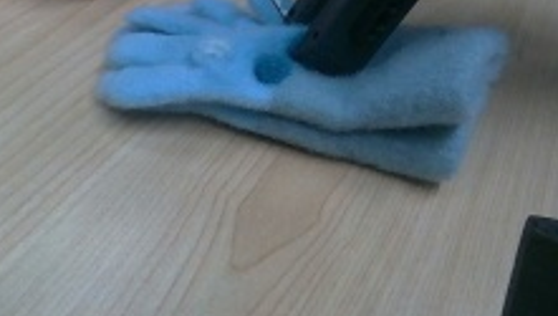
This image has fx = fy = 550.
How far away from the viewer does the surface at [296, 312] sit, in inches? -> 5.6 in.
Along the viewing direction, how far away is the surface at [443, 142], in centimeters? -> 18.5 cm.
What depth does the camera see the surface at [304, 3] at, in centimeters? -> 20.8 cm.
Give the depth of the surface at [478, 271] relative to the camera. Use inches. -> 6.6 in.
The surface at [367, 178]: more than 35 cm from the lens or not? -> No.
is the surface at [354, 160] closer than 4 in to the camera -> No.
